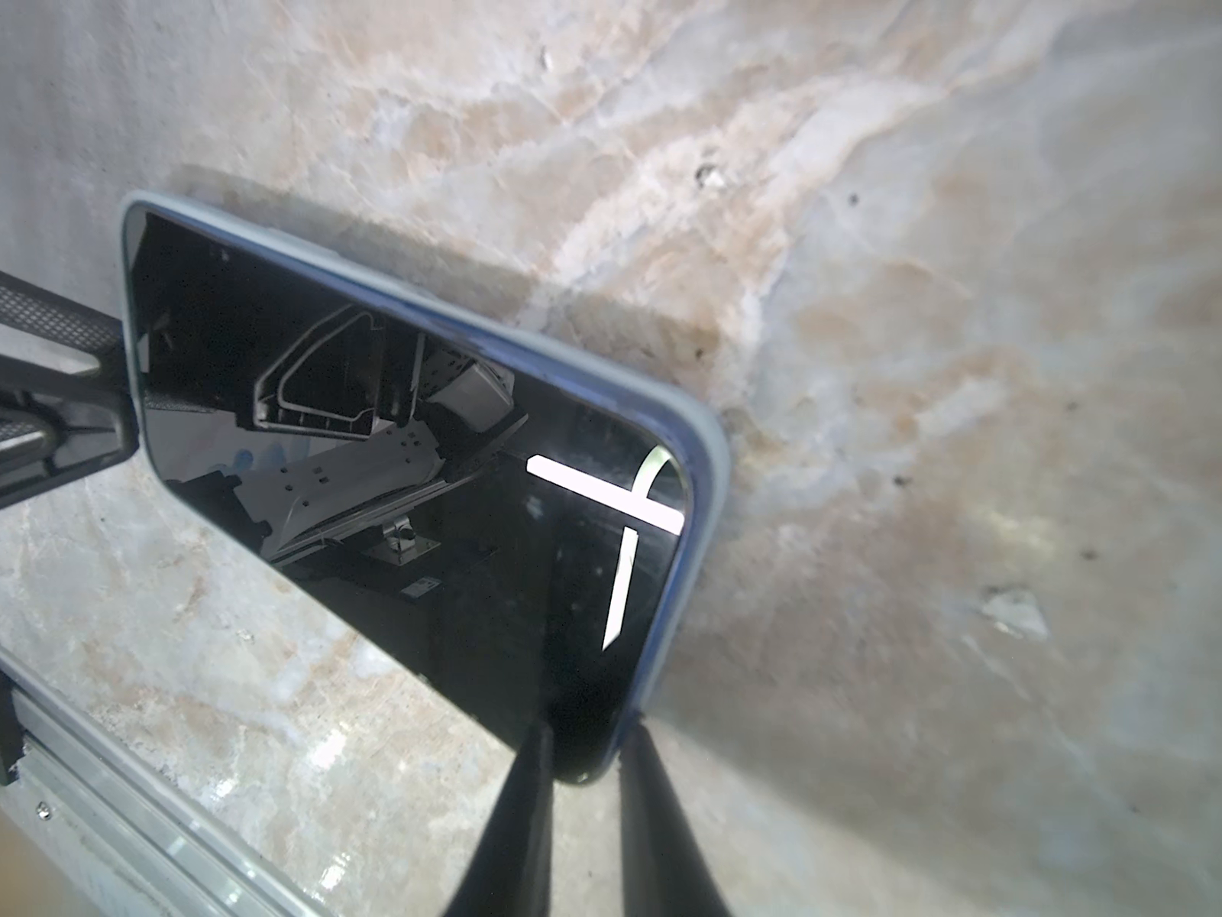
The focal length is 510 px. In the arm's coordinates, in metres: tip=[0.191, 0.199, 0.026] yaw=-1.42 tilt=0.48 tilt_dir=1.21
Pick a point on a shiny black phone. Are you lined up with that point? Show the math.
Shiny black phone: at (408, 476)
Where the gripper would land: (587, 740)
Error right in the image ≈ -0.038 m
Error up in the image ≈ 0.045 m
Image right, in the arm's axes = (cos(yaw), sin(yaw)) = (cos(-1.42), sin(-1.42)) = (0.150, -0.989)
Image up, in the arm's axes = (-sin(yaw), cos(yaw)) = (0.989, 0.150)
Move = error right · image right + error up · image up = -0.038 · (0.150, -0.989) + 0.045 · (0.989, 0.150) = (0.039, 0.044) m
Goal = tip + move = (0.191, 0.199) + (0.039, 0.044) = (0.230, 0.243) m
Distance to move = √(0.039² + 0.044²) = 0.059 m
Lined up (within 0.02 m)? 0.059 ≥ 0.02, so no
